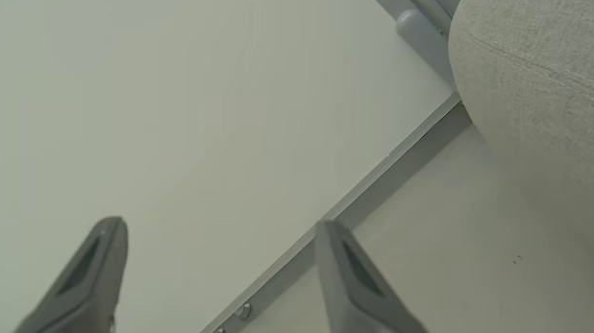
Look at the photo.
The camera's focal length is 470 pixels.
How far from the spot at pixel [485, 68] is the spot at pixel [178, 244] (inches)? Around 22.4 inches, point to point.
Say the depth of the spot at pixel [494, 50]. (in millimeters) The depth is 369 millimeters.
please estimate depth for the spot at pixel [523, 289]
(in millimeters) Approximately 595 millimeters.
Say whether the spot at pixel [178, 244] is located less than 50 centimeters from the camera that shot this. no
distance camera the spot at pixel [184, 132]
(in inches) 27.8 inches from the camera.
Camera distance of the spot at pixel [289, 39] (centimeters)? I'd estimate 68.5 centimeters.
